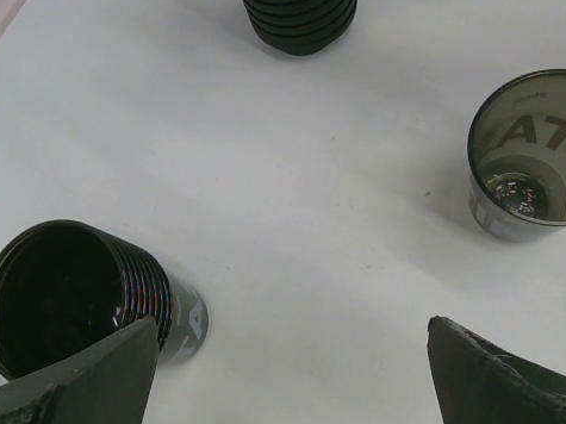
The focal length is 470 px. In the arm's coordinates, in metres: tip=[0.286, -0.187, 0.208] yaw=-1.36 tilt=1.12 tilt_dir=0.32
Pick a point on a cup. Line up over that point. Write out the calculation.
Cup: pixel (560, 142)
Where the gripper would land: (354, 360)
Gap right in the image ≈ 0.143 m
Gap up in the image ≈ 0.133 m
Image right, in the arm's axes = (cos(yaw), sin(yaw)) = (cos(-1.36), sin(-1.36)) = (0.209, -0.978)
Image up, in the arm's axes = (-sin(yaw), cos(yaw)) = (0.978, 0.209)
Move = gap right · image right + gap up · image up = 0.143 · (0.209, -0.978) + 0.133 · (0.978, 0.209) = (0.160, -0.112) m
Goal = tip + move = (0.286, -0.187) + (0.160, -0.112) = (0.446, -0.299) m
Distance to move = √(0.160² + (-0.112)²) = 0.195 m
Lined up before the move (within 0.02 m)? 0.195 ≥ 0.02, so no
